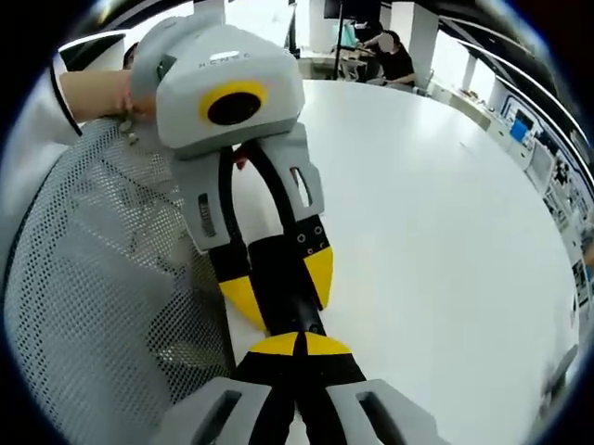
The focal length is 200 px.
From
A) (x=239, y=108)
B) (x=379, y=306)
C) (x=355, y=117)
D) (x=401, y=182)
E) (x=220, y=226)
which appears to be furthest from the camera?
(x=355, y=117)

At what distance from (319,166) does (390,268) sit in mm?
155

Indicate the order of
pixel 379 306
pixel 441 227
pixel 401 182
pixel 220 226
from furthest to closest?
1. pixel 401 182
2. pixel 441 227
3. pixel 379 306
4. pixel 220 226

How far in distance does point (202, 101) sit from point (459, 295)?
256mm

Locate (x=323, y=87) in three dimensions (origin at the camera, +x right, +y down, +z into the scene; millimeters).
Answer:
(79, -474, 477)

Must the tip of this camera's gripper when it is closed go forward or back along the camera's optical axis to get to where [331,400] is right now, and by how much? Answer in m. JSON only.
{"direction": "back", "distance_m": 0.082}

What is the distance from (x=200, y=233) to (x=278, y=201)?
0.06m

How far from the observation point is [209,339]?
149mm

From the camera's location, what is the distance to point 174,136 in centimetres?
6.7

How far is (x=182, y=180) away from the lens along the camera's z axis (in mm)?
101

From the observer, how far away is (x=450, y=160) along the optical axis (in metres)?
0.28

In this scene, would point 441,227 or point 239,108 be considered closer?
point 239,108

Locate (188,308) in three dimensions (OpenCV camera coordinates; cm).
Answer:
(-10.3, 6.6, 15.5)

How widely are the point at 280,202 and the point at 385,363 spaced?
5.94 inches

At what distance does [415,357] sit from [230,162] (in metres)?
0.21

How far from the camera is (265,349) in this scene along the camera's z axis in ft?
0.27

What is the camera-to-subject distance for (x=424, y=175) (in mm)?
247

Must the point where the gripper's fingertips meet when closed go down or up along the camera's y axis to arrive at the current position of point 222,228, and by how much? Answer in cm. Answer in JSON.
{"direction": "up", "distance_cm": 6.1}

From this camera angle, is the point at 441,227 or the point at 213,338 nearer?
the point at 213,338

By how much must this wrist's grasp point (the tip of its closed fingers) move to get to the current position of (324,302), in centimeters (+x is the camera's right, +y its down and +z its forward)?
(0.9, -0.6, 1.5)

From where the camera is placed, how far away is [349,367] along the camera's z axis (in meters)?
0.07

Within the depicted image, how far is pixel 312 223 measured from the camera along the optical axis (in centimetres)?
12.8

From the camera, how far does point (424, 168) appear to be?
0.846 ft

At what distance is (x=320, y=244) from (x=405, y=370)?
132 millimetres

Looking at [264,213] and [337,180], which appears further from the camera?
[337,180]

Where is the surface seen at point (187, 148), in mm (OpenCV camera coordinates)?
(-58, -47, 82)

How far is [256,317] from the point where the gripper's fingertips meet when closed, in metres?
0.04
